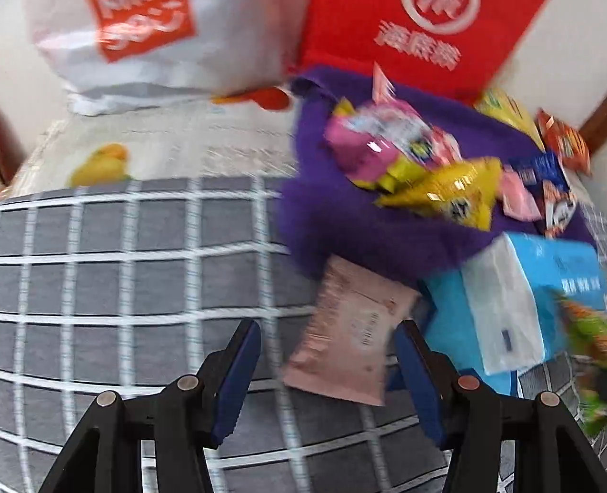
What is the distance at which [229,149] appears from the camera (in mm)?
222

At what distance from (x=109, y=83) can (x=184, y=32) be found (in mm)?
89

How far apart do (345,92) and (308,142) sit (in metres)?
0.13

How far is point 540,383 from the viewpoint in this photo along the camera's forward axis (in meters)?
0.16

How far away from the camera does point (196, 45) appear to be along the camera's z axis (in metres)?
0.19

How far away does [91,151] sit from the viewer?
0.20m

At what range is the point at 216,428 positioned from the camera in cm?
6.3

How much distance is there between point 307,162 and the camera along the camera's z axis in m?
0.19

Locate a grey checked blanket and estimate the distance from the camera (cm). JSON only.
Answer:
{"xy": [109, 282], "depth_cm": 14.5}

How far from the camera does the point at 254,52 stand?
23.0 centimetres

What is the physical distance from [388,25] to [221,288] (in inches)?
11.17

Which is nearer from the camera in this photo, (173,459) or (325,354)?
(173,459)

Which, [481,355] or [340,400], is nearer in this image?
[340,400]

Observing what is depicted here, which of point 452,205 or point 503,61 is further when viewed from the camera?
point 503,61

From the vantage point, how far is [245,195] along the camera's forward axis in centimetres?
18.8

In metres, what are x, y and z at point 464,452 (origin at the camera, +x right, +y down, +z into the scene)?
(0.034, 0.045, 0.045)

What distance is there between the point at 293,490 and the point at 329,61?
0.35 meters

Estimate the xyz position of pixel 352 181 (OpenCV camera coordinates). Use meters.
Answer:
(0.033, -0.045, 0.197)
